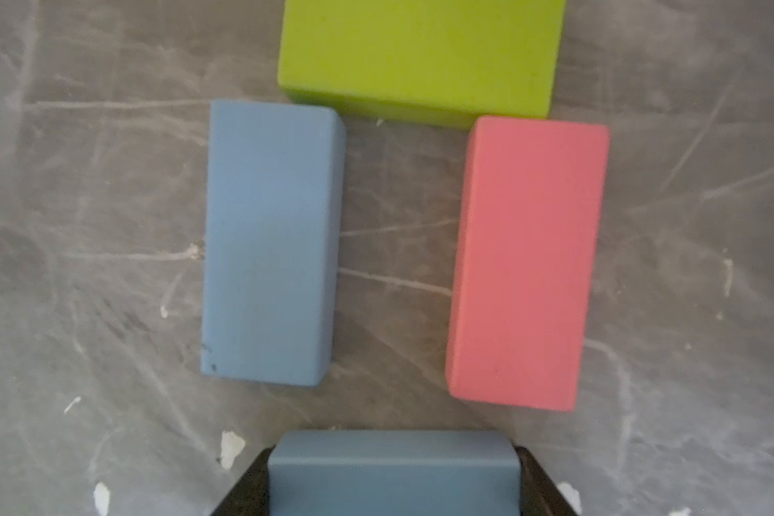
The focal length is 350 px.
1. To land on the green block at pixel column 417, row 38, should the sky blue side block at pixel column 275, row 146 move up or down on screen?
up
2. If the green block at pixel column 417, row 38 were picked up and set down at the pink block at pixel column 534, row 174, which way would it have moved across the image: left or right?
right
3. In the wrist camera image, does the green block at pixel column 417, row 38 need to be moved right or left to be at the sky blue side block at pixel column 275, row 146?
left
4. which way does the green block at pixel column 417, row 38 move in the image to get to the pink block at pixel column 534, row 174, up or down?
down
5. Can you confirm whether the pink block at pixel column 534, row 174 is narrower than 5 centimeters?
Yes
